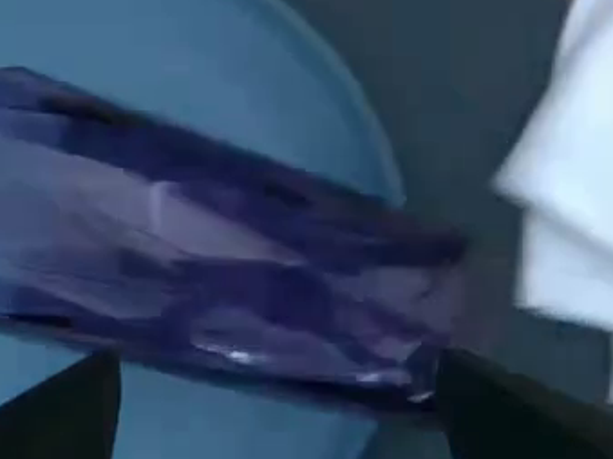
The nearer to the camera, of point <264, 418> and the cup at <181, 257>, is the cup at <181, 257>.
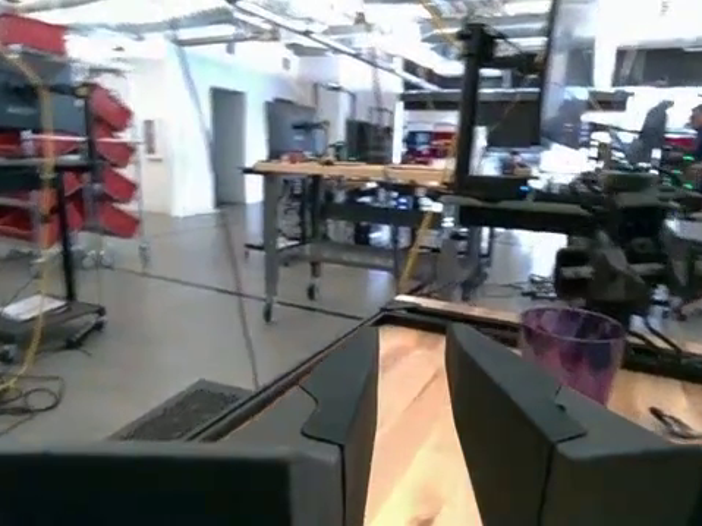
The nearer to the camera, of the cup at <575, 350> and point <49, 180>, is the cup at <575, 350>.
